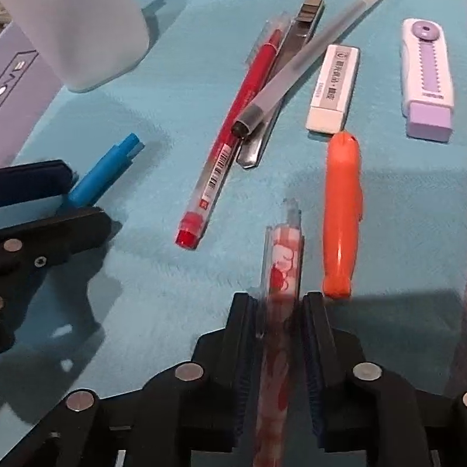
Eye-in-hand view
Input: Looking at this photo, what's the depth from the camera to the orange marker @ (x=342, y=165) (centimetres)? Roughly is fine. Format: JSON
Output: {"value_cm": 14}
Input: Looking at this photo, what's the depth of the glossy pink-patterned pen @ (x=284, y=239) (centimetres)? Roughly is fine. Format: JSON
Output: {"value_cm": 13}
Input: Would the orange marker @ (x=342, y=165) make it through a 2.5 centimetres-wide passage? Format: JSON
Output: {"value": true}
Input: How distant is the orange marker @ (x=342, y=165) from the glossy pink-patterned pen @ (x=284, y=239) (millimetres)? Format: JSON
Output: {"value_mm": 37}
